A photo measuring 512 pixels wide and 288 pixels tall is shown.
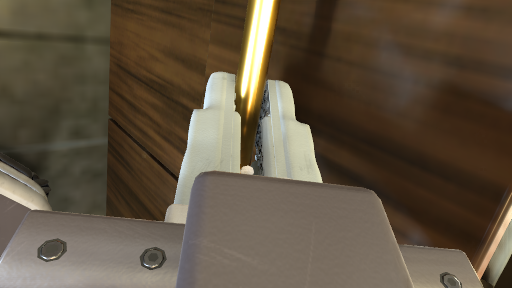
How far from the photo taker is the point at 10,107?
2.920 feet

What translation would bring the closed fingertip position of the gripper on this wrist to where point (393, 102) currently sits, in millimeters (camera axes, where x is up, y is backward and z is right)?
(-2, 19, 58)

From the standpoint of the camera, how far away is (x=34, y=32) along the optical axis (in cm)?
86.2

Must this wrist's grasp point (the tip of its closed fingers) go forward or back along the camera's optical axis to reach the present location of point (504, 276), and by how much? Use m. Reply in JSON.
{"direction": "forward", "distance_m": 0.409}

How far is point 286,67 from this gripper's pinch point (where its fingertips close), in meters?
0.035

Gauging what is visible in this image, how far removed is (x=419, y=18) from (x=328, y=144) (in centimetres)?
6.3

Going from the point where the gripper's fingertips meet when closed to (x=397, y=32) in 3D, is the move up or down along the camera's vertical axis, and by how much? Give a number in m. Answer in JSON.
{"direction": "up", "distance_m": 0.024}

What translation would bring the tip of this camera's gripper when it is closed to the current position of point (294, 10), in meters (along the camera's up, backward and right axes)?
(0.046, -0.012, 0.023)

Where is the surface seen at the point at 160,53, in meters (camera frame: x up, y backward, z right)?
(0.176, -0.692, -0.185)

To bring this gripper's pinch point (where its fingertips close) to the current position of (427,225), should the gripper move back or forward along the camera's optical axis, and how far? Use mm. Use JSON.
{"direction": "back", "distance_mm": 23}

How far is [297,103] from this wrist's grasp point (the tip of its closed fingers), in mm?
30

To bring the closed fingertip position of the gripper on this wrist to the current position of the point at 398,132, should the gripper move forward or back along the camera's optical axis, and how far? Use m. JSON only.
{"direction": "back", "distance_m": 0.019}

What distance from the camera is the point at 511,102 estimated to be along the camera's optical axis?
11.0 centimetres

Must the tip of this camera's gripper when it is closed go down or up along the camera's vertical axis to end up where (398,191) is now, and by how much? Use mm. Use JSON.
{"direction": "down", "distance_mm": 37}

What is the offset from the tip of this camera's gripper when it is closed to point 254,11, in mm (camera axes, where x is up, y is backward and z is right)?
(29, 30, 4)

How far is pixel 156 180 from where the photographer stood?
0.773m

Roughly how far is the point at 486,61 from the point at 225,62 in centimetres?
13.8

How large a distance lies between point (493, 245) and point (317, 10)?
0.379 ft

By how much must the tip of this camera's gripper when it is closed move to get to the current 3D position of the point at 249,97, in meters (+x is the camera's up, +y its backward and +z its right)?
(0.000, 0.020, 0.002)

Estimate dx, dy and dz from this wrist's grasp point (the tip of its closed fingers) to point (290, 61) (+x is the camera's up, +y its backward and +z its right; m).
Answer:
(0.023, -0.018, 0.021)
